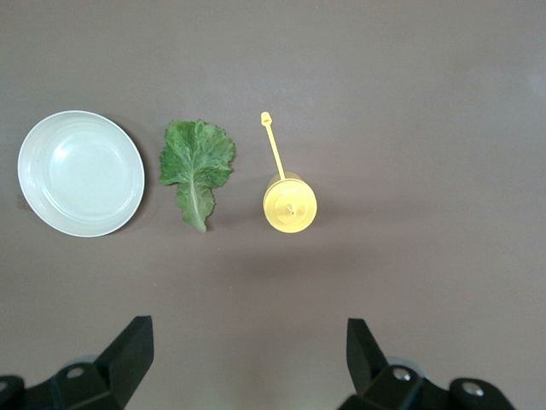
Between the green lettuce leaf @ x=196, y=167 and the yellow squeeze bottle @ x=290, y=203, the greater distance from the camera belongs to the green lettuce leaf.
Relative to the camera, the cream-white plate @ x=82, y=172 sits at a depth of 21 inches.
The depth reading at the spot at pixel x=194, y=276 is 22 inches.
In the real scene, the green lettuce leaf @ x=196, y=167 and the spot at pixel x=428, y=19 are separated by 17 inches, point to point.
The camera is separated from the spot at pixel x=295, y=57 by 20 inches.
